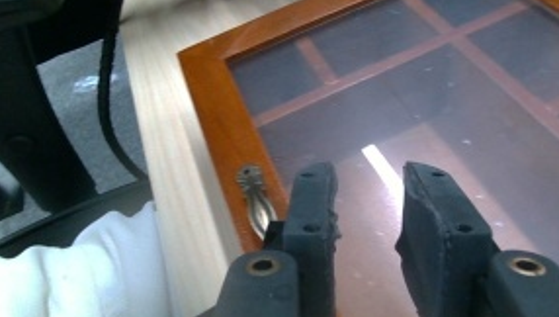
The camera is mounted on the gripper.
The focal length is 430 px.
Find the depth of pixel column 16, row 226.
131.5 cm

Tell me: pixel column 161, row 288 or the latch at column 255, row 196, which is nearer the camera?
the latch at column 255, row 196

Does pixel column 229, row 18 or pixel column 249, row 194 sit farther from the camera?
pixel column 229, row 18

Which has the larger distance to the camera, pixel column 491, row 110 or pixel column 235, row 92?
pixel column 235, row 92

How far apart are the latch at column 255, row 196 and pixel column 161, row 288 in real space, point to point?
16.6 cm

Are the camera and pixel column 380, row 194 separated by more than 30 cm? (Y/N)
N

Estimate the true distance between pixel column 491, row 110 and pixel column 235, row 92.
11.9 cm

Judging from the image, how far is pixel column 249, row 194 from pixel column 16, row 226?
137.9 cm

